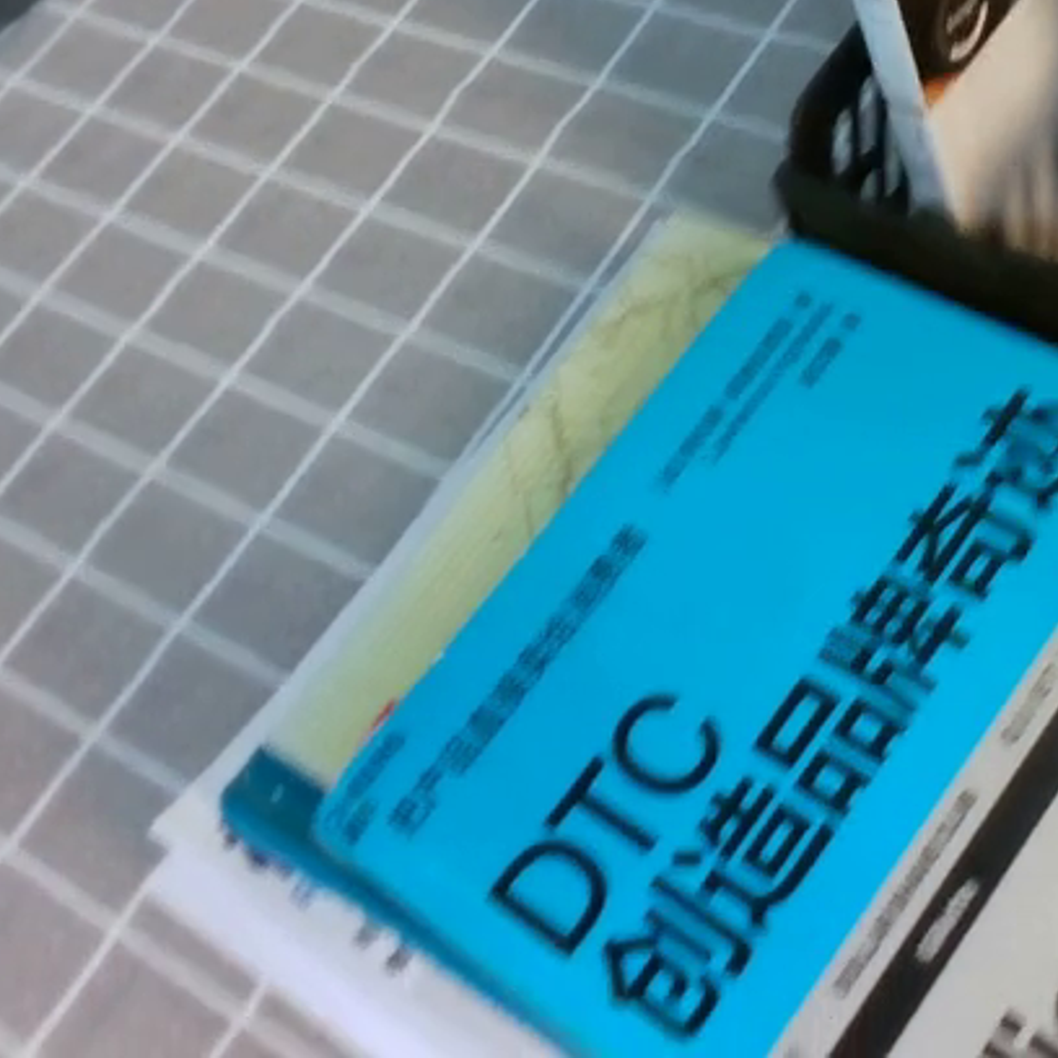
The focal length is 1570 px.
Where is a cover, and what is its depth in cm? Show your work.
Pixel: (670, 761)
Edge pixels: (497, 991), (986, 324)
Span in the image = √((986 - 497)² + (991 - 324)²) = 827 px
Physical span ≈ 17.3 cm
Distance = focal length · physical span / span in the image = 1570 · 17.3 / 827 = 32.8 cm
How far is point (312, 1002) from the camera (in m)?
0.378
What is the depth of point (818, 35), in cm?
54.1
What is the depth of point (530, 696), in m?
0.332
